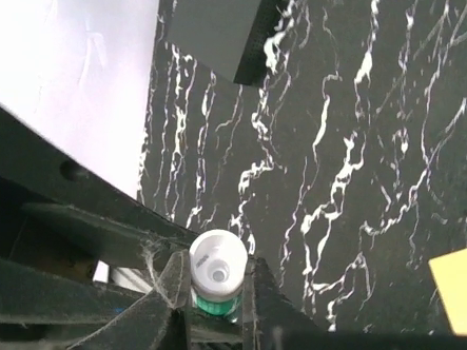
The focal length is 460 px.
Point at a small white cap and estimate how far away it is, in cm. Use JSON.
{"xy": [218, 256], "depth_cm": 13.8}
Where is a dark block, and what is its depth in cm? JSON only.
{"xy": [225, 17], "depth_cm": 52.4}
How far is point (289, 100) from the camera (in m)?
0.486
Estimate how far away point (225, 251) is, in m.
0.140
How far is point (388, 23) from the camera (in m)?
0.397
